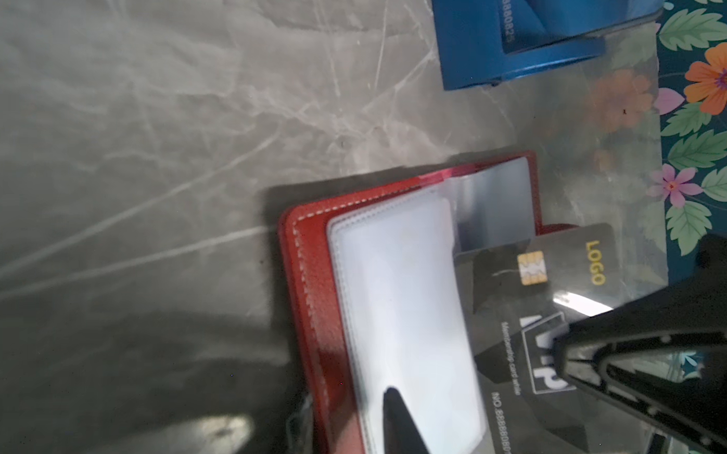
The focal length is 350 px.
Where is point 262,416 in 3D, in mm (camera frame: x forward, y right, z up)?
(92, -26, -46)

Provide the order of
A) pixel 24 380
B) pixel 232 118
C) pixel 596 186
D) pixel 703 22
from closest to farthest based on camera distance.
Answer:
pixel 24 380, pixel 232 118, pixel 596 186, pixel 703 22

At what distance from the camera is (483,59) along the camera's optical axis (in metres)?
0.133

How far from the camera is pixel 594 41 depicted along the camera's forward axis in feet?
0.442

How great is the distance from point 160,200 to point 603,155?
1.078 feet

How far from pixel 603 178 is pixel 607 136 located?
3.7cm

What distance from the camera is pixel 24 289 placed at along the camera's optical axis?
0.198ft

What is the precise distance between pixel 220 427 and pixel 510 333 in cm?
10.4

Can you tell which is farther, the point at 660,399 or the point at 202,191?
the point at 660,399

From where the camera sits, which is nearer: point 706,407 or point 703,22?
point 706,407

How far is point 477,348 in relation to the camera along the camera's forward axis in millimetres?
141

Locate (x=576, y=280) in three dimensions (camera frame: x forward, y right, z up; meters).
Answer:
(0.129, 0.077, -0.018)

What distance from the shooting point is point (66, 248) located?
6.4 cm

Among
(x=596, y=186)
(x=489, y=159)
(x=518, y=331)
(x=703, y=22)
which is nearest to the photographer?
(x=518, y=331)

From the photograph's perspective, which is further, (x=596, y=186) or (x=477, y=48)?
(x=596, y=186)

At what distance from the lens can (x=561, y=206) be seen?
22.9 centimetres

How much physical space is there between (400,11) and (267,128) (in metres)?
0.071

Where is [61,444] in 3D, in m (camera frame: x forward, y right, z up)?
(0.065, -0.056, -0.037)

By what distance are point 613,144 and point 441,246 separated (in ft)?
0.903

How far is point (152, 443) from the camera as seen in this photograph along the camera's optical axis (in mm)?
75

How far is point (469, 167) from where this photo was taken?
15.0cm

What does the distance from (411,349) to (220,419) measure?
0.200ft

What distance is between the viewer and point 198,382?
0.081 meters
